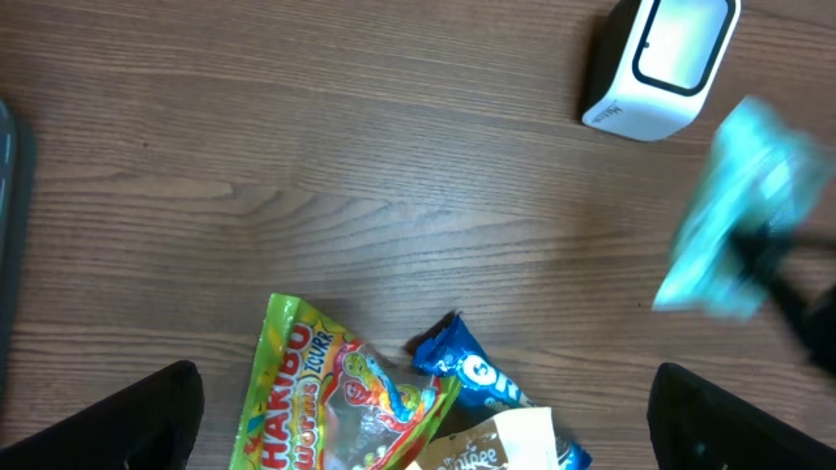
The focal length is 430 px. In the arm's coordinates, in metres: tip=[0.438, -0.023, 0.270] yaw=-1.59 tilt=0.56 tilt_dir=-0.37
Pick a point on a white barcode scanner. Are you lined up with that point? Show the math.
White barcode scanner: pixel (662, 39)
Where the gripper would land: (351, 294)
Gap right in the image ≈ 0.247 m
Gap up in the image ≈ 0.215 m
Image right, in the arm's axes = (cos(yaw), sin(yaw)) = (cos(-1.59), sin(-1.59)) = (-0.019, -1.000)
Image up, in the arm's axes = (-sin(yaw), cos(yaw)) = (1.000, -0.019)
Move = gap right × image right + gap up × image up = 0.247 × (-0.019, -1.000) + 0.215 × (1.000, -0.019) = (0.210, -0.251) m
Goal = tip + move = (0.438, -0.023) + (0.210, -0.251) = (0.648, -0.274) m
Length of the move = √(0.210² + (-0.251)²) = 0.327 m
Lined up (within 0.02 m)? 0.327 ≥ 0.02, so no
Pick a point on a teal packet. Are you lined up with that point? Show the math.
Teal packet: pixel (767, 174)
Where the gripper would land: (351, 294)
Gap right in the image ≈ 0.233 m
Gap up in the image ≈ 0.082 m
Image right, in the arm's axes = (cos(yaw), sin(yaw)) = (cos(-1.59), sin(-1.59)) = (-0.019, -1.000)
Image up, in the arm's axes = (-sin(yaw), cos(yaw)) = (1.000, -0.019)
Move = gap right × image right + gap up × image up = 0.233 × (-0.019, -1.000) + 0.082 × (1.000, -0.019) = (0.078, -0.235) m
Goal = tip + move = (0.438, -0.023) + (0.078, -0.235) = (0.516, -0.258) m
Length of the move = √(0.078² + (-0.235)²) = 0.248 m
Lined up (within 0.02 m)? 0.248 ≥ 0.02, so no
